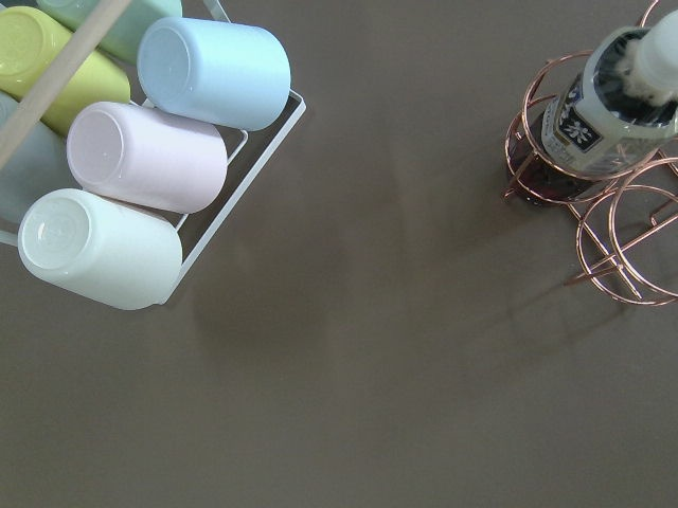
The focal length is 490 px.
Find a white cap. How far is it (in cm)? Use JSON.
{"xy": [658, 48], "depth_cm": 20.9}
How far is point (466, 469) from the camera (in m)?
0.391
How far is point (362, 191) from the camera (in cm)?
43.9
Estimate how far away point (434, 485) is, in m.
0.393
